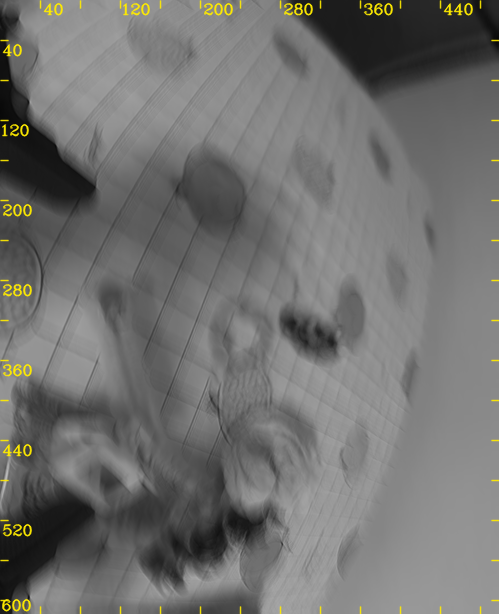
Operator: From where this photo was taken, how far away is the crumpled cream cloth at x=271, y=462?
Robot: The camera is 26.0 cm from the crumpled cream cloth at x=271, y=462.
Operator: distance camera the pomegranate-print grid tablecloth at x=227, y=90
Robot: It's about 29.0 cm away.
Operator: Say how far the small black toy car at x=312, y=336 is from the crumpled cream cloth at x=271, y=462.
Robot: ~11.4 cm
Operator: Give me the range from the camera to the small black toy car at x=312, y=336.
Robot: Somewhere near 29.7 cm.
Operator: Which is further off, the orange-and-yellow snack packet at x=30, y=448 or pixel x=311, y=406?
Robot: Pixel x=311, y=406 is farther.
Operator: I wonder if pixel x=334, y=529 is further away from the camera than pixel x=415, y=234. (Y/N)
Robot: N
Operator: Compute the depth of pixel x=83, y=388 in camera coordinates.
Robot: Roughly 19.4 cm from the viewpoint.
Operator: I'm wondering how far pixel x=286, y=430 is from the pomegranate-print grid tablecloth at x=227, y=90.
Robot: About 32.5 cm, straight-line.
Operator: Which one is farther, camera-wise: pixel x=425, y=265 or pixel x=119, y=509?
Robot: My answer is pixel x=425, y=265.
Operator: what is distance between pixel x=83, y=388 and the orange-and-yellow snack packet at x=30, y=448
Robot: Somewhere around 5.6 cm.
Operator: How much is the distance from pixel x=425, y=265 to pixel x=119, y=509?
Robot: Somewhere around 61.3 cm.
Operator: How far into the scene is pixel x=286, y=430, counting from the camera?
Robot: Depth: 28.1 cm.
